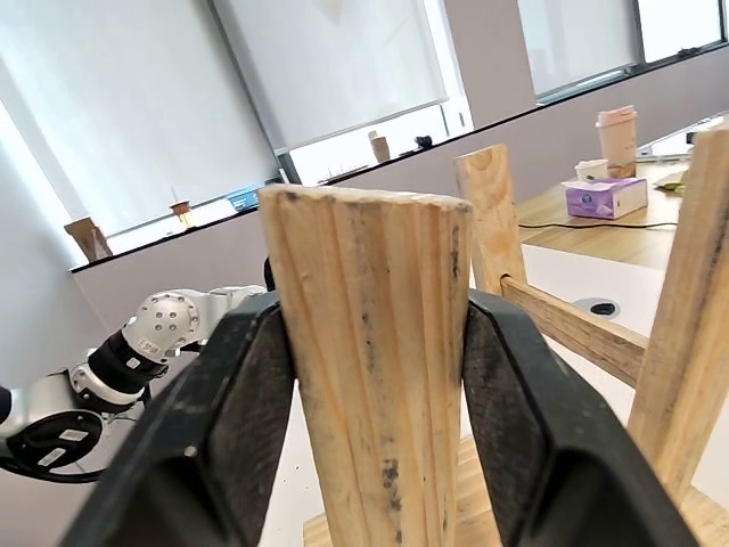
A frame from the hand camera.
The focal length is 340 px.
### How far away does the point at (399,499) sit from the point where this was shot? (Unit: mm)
90 millimetres

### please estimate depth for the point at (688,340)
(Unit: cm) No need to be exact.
11 centimetres

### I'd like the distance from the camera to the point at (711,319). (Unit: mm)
105 millimetres

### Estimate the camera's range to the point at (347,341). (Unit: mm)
77 millimetres

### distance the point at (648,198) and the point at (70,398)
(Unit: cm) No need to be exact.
102 centimetres

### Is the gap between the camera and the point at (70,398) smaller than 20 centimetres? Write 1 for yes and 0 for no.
0

